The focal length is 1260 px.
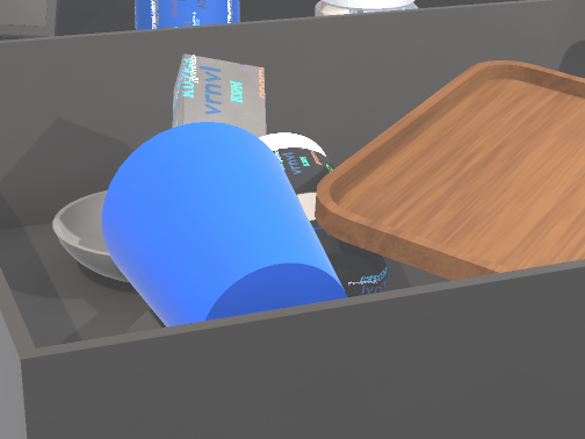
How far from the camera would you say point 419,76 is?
0.855 meters

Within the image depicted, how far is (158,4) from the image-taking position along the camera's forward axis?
35.07 inches

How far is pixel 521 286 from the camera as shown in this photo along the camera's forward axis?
445 mm

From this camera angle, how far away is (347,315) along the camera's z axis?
42.2 cm

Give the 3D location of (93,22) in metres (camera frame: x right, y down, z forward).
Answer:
(-0.206, -0.204, 1.313)

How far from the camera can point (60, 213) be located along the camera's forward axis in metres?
0.732

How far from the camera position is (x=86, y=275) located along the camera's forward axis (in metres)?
0.722

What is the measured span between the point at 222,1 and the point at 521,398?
1.655 ft

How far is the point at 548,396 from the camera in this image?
1.536 feet

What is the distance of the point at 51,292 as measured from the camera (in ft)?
2.300

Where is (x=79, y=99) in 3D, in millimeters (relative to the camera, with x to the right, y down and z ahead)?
(-130, -73, 773)

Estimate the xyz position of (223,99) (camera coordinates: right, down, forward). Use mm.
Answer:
(-39, -67, 707)

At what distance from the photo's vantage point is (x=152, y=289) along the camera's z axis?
47.0cm
